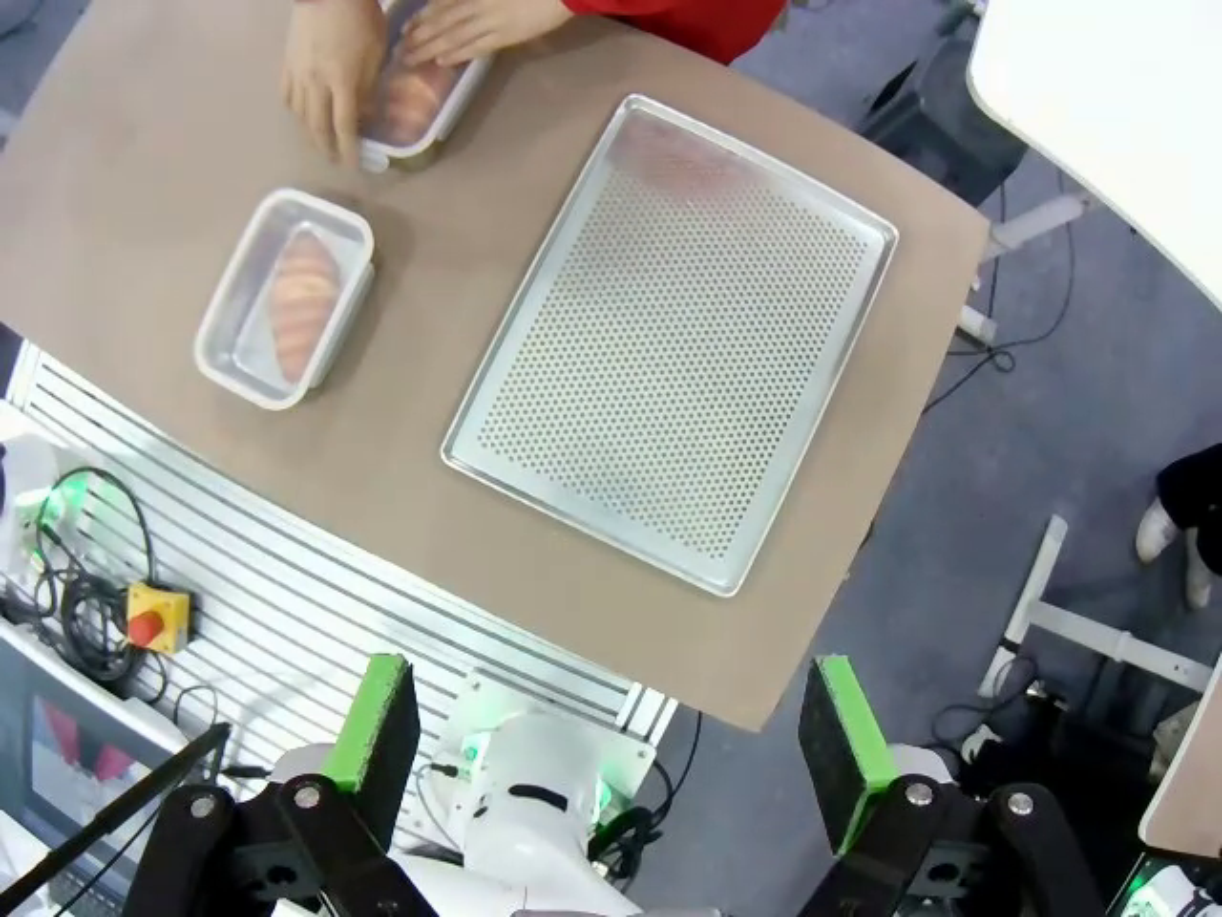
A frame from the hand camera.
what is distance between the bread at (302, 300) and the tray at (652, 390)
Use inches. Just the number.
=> 13
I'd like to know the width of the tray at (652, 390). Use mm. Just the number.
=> 309
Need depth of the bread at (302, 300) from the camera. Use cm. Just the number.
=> 59
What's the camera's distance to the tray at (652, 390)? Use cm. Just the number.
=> 64
